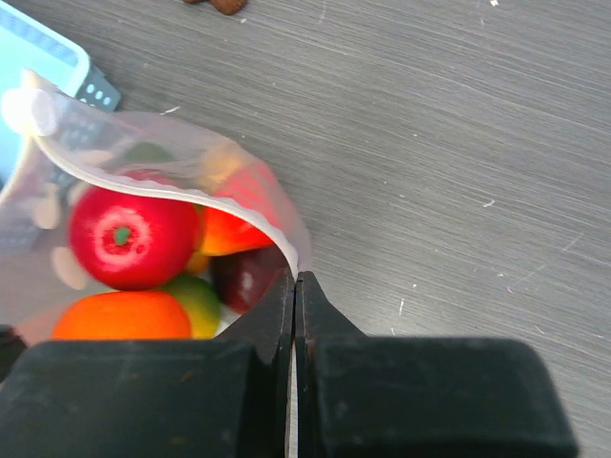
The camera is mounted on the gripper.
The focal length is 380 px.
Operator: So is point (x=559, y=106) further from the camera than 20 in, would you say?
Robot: Nope.
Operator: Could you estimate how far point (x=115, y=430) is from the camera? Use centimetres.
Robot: About 3.0 cm.
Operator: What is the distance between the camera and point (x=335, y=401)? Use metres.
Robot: It's about 0.033 m away.
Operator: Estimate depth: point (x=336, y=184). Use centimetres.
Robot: 38.2 cm.
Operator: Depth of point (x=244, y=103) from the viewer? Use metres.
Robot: I'd say 0.387 m.
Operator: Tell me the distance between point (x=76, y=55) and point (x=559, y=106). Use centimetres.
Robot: That's roughly 45.9 cm.
